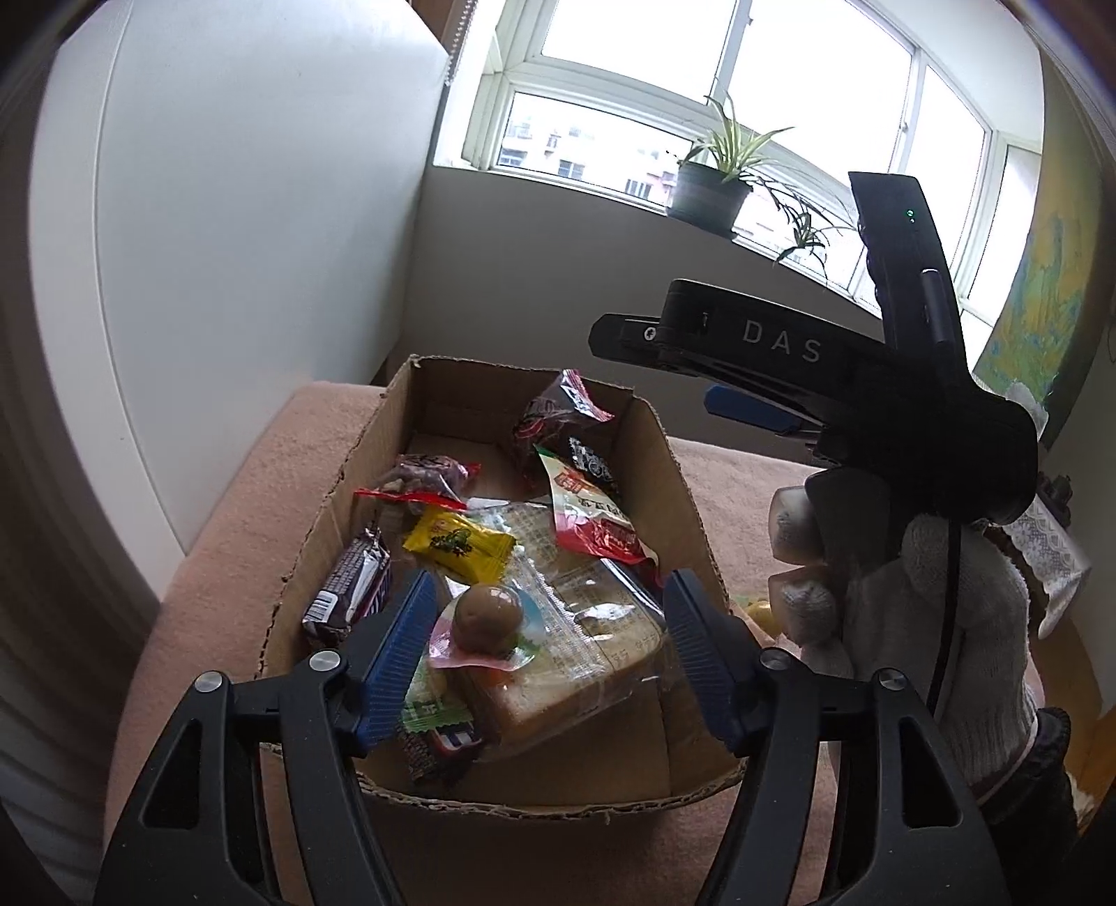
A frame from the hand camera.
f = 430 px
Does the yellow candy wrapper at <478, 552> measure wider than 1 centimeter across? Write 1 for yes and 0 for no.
1
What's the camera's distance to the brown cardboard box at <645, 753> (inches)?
It's 6.1 inches away.
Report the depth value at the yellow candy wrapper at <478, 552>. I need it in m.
0.179 meters or so.
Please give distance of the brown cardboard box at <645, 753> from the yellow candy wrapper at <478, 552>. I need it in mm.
They're about 119 millimeters apart.
